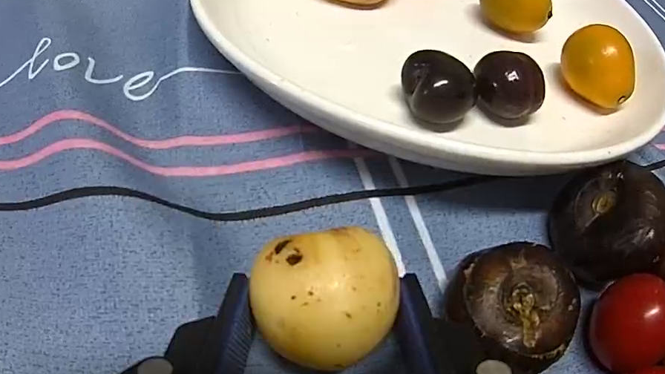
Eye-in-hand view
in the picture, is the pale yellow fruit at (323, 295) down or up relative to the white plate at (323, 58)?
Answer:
down
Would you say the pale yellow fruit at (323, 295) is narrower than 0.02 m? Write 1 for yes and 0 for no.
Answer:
0
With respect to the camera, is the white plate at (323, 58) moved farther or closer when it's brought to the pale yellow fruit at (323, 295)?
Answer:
closer
